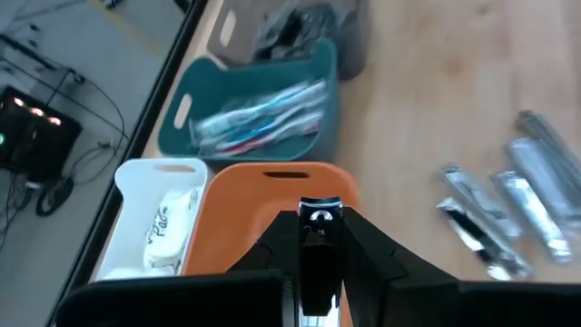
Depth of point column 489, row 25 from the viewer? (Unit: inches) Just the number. 13.1
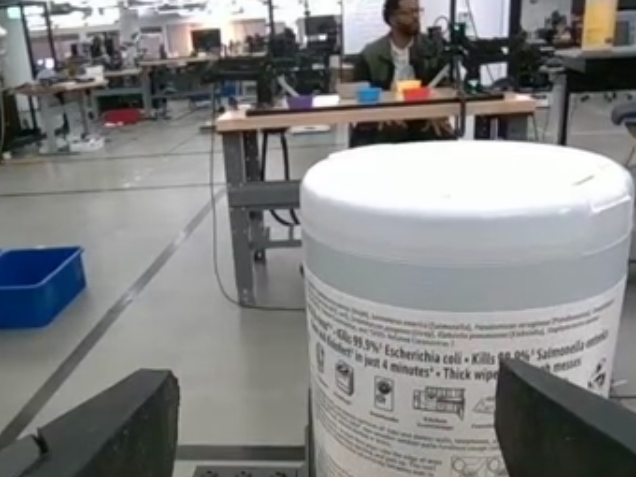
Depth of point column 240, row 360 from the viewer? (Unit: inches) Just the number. 83.5
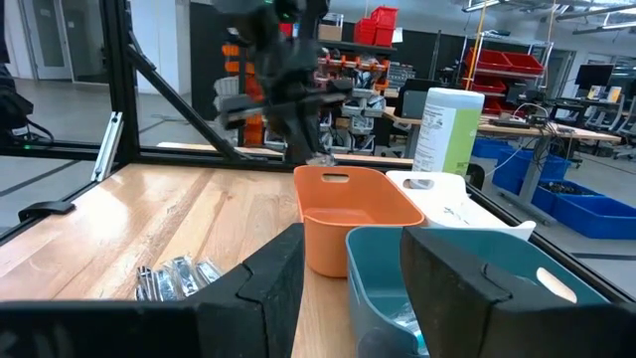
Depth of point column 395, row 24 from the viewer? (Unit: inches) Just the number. 82.1
